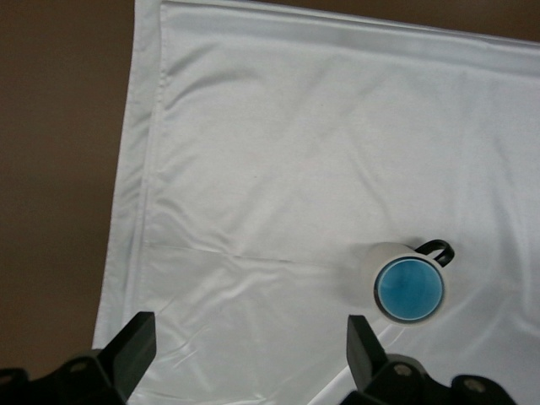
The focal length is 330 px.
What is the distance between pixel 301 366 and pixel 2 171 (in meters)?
0.563

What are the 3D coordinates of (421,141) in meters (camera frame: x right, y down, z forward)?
(0.211, -0.092, 0.461)

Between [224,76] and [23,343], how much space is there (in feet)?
1.788

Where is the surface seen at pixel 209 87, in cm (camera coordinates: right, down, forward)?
(-9.2, -17.4, 47.6)

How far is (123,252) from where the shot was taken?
50.9 centimetres

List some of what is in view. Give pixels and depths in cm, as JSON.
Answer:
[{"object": "mug", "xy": [375, 262], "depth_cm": 42.9}]

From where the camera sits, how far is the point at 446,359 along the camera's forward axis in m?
0.486

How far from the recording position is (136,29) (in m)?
0.477

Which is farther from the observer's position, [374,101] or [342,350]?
[342,350]

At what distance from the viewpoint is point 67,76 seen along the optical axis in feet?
1.620

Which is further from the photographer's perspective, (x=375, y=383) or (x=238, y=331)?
(x=238, y=331)

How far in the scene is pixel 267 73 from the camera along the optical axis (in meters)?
0.468

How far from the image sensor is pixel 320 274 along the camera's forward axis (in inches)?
19.25

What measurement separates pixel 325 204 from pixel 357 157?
0.268 ft

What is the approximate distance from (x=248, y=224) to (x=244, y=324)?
6.19 inches

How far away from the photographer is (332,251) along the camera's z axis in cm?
48.4

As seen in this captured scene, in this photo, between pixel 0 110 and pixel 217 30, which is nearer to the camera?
pixel 217 30

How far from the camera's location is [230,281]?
499 millimetres
